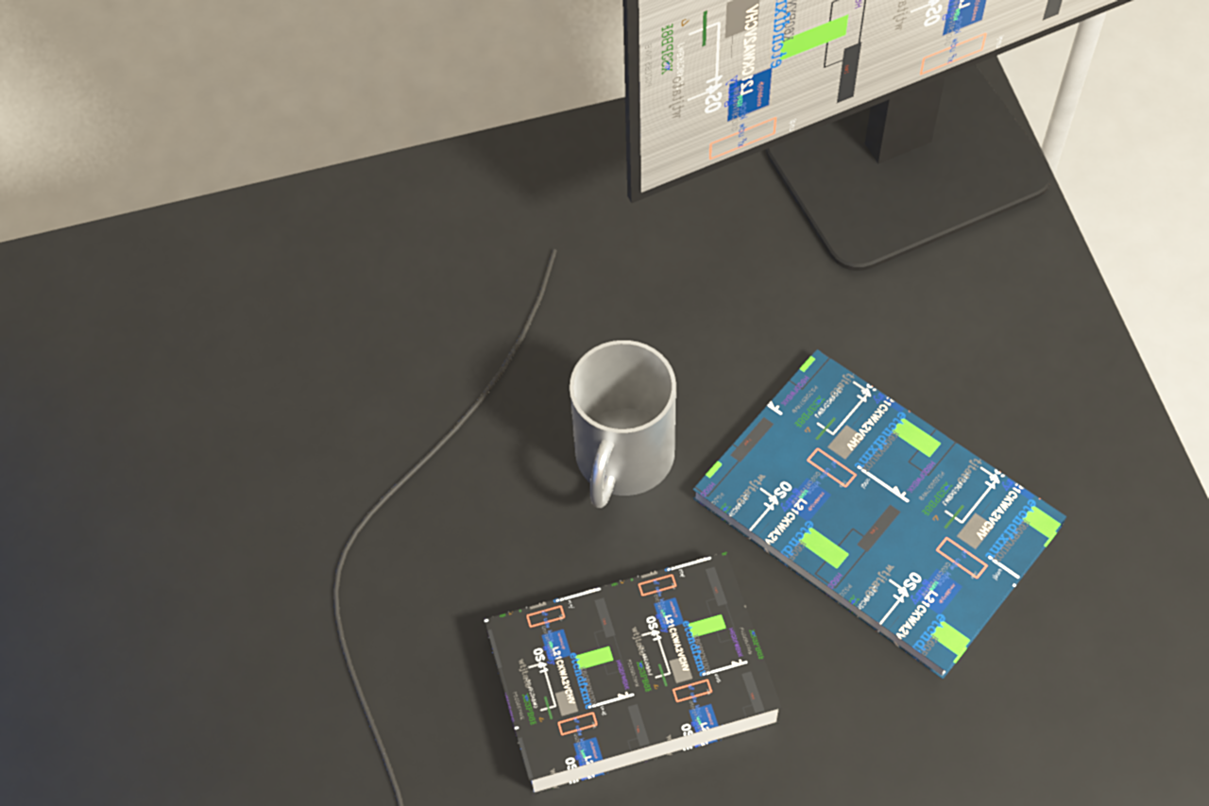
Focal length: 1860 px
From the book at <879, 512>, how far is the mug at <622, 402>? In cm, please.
23

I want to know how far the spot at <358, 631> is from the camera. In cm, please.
148

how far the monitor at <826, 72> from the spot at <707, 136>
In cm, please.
11

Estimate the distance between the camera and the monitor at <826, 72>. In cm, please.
150

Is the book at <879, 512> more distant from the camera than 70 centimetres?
Yes

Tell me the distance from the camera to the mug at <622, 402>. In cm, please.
156

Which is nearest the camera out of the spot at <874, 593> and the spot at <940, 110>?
spot at <874, 593>

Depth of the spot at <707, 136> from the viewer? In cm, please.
150

